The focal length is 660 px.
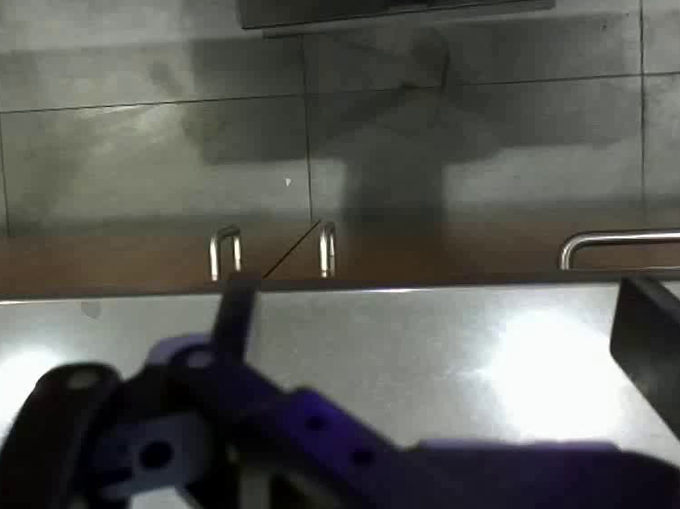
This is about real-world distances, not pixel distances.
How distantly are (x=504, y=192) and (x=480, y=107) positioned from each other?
16.4 cm

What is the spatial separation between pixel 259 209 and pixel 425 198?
31.7 centimetres

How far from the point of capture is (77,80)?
1271 mm

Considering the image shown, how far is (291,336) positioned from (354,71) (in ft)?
3.154

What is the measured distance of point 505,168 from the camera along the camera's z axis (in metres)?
1.224

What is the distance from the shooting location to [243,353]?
12.4cm

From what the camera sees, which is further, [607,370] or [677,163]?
[677,163]

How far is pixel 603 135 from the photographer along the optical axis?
3.952 feet

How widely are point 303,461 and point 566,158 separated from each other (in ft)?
4.005

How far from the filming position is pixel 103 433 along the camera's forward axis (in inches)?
3.79

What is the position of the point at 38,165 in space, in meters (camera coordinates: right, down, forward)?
(-0.604, -0.180, 1.302)

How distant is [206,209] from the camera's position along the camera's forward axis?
4.203 ft

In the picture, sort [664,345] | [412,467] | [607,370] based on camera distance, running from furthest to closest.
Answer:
[607,370], [664,345], [412,467]

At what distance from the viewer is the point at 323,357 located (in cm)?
34.2

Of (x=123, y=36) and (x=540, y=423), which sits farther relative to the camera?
(x=123, y=36)

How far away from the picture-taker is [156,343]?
0.344m

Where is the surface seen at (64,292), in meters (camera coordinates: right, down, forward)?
(-0.149, 0.021, 0.354)

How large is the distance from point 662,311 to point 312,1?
115.9cm

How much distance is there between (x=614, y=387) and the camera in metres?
0.333

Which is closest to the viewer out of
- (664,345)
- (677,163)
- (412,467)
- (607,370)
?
(412,467)

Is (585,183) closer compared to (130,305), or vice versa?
(130,305)

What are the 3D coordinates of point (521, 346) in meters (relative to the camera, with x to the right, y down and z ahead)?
(0.090, 0.046, 0.334)
